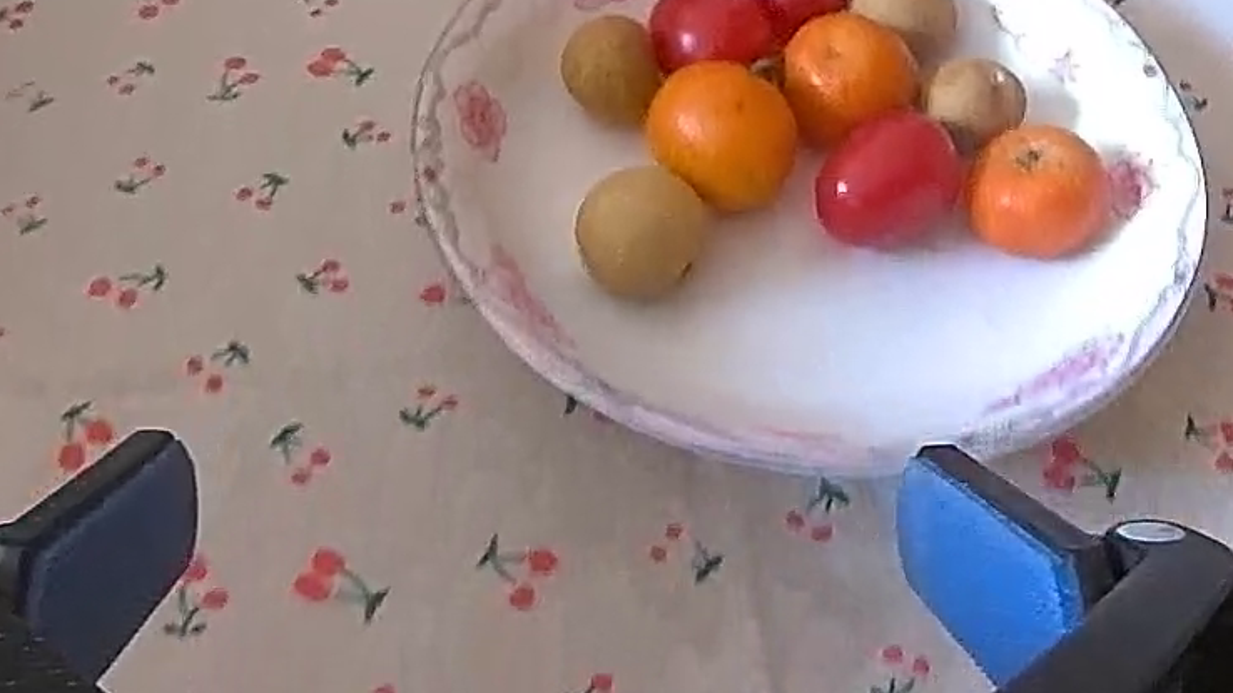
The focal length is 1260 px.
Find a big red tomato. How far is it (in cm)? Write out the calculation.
Location: (887, 184)
Endpoints: (834, 237), (942, 128)
Size in pixels = √((942 − 834)² + (237 − 128)²) = 153 px
Physical size ≈ 3.6 cm
Distance from the camera = focal length × physical size ÷ size in pixels = 1260 × 3.6 ÷ 153 = 29.6 cm
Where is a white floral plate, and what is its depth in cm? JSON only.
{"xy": [804, 351], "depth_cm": 27.4}
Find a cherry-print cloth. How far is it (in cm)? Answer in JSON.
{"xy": [99, 177], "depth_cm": 31.9}
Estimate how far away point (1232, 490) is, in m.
0.250
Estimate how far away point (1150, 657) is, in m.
0.076
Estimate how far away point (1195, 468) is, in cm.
25.4
